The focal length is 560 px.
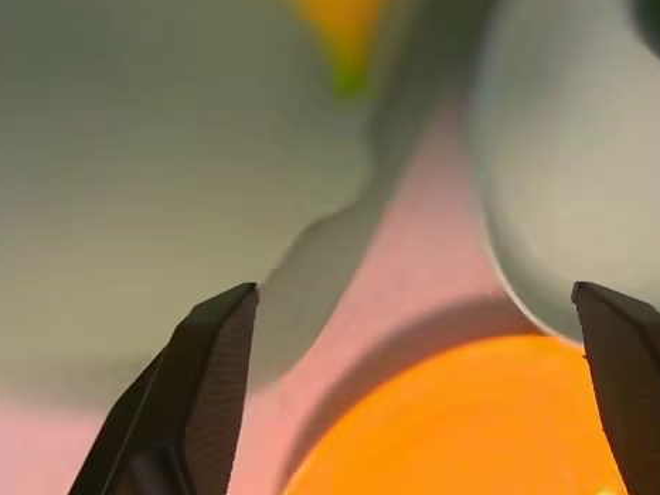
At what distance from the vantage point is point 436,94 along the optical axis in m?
0.197

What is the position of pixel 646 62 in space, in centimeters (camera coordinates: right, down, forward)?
(12.4, -7.3, 21.1)

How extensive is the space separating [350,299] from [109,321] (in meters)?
0.086

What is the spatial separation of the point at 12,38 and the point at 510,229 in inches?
7.03

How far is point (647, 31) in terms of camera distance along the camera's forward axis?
207 mm

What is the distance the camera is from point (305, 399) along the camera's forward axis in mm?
224

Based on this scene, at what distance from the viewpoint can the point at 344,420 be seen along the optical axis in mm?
231

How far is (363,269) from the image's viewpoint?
8.35 inches

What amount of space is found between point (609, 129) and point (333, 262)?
12.3 centimetres

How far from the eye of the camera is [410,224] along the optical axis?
21.1cm

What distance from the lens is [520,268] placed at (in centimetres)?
22.4

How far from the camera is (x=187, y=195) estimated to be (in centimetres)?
18.8

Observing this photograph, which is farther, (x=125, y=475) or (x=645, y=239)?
(x=645, y=239)

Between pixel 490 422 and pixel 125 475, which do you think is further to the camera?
pixel 490 422

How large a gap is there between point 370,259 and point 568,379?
4.55 inches

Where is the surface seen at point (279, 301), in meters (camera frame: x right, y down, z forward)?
(-0.018, 0.020, 0.208)

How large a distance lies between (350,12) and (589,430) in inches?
8.78

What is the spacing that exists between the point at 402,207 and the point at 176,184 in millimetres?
80

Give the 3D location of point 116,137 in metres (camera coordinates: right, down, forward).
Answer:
(-0.065, -0.034, 0.178)

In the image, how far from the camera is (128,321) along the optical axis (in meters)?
0.197

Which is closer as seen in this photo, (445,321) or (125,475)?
(125,475)
